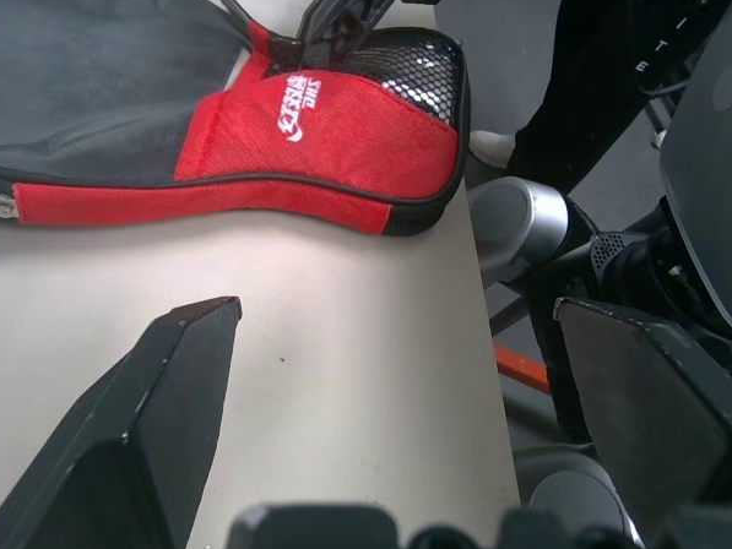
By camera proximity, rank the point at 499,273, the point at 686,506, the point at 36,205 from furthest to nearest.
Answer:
the point at 499,273
the point at 36,205
the point at 686,506

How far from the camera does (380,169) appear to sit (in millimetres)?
209

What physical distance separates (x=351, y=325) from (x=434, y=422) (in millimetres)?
50

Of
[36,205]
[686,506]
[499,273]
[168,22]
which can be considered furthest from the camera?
[499,273]

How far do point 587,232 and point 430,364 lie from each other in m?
0.294

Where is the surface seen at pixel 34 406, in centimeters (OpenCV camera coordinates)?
(-11.1, 4.4, 15.7)

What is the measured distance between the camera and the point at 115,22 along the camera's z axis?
236 millimetres

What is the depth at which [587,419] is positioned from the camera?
9.4 centimetres

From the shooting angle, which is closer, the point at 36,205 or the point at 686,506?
the point at 686,506

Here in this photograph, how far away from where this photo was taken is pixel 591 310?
0.309 feet

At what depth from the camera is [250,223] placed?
0.691ft

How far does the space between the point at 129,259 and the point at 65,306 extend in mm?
29

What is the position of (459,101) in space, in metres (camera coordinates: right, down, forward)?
(0.045, -0.085, 0.234)

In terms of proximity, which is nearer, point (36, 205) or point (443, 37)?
point (36, 205)

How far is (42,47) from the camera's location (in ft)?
0.706

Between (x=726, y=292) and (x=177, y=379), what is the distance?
280mm

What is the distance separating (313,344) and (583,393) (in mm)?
113

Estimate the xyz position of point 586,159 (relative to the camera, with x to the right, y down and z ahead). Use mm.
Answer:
(446, -233, 970)

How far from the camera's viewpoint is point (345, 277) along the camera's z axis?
208 millimetres

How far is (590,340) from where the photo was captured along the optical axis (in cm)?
9.4

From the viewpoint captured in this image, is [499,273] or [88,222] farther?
[499,273]

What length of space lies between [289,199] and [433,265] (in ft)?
0.236

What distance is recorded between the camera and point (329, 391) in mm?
181
